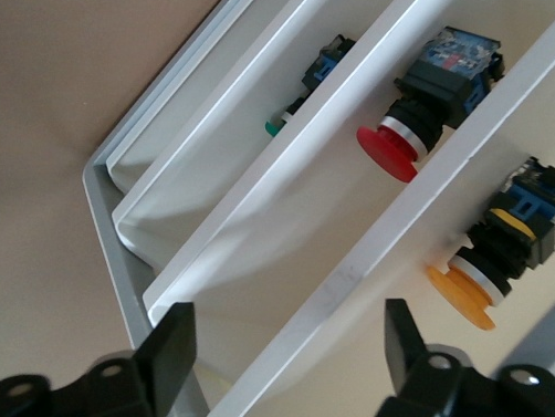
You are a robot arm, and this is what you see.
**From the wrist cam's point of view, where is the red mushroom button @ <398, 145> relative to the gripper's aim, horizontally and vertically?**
Move 1.9 in right and 2.5 in up to align with the red mushroom button @ <398, 145>.

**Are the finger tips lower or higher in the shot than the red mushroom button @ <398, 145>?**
In the shot, the finger tips appear lower than the red mushroom button @ <398, 145>.

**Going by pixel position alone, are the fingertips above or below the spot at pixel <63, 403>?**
In the image, the fingertips are above the spot at pixel <63, 403>.

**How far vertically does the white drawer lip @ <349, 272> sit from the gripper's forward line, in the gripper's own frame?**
Move 0.6 in up.

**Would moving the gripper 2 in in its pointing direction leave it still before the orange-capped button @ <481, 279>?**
nope

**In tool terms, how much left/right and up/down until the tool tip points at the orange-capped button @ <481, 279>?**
3.3 in right and 0.1 in up, then it's aligned.

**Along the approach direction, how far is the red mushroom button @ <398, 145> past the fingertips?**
That'd be 1.9 in.

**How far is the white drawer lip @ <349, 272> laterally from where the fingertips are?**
0.9 in right, approximately.

